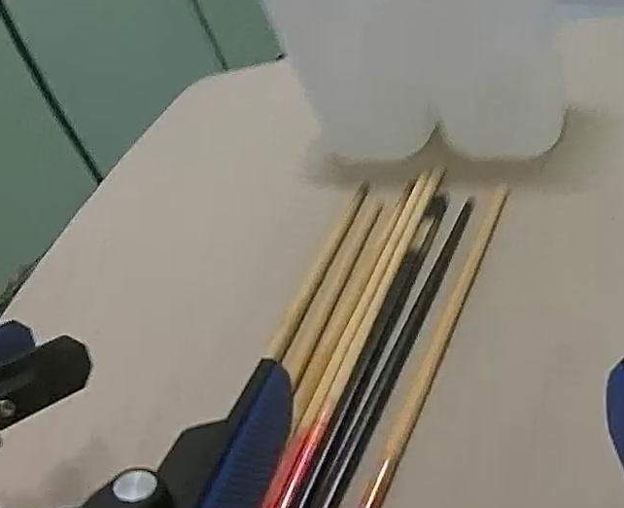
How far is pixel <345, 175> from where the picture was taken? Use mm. 346 mm
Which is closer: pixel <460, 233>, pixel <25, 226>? Pixel <460, 233>
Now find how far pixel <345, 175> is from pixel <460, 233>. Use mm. 95 mm
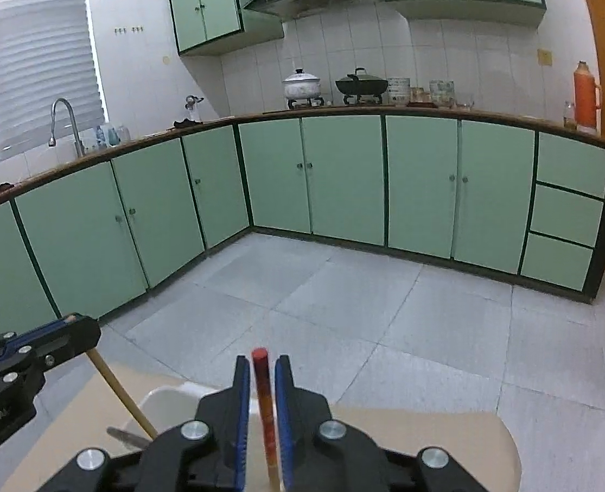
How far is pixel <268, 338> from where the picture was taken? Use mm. 1245 mm
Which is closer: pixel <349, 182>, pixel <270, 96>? Pixel <349, 182>
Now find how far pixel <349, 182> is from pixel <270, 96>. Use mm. 1109 mm
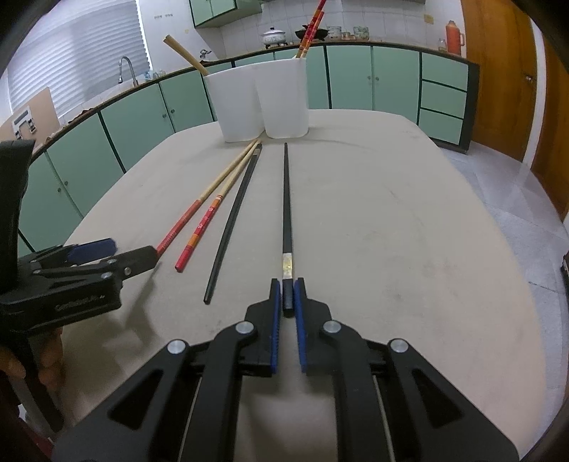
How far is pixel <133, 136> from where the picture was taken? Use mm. 1105 mm
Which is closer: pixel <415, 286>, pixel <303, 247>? Pixel <415, 286>
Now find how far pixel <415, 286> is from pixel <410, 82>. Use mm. 1689 mm
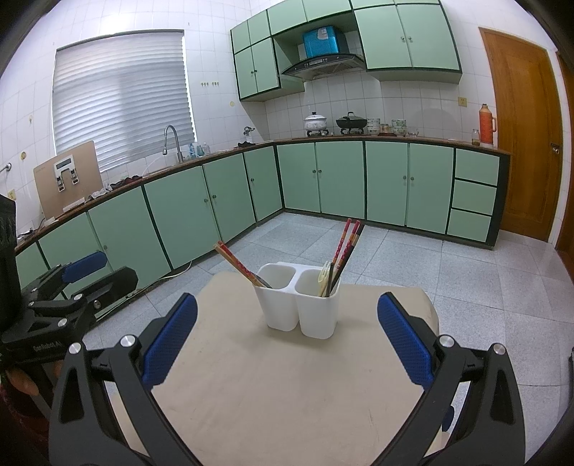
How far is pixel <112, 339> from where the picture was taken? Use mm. 941 mm
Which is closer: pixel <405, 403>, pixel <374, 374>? Pixel <405, 403>
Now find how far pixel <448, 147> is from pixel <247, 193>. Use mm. 1704 mm
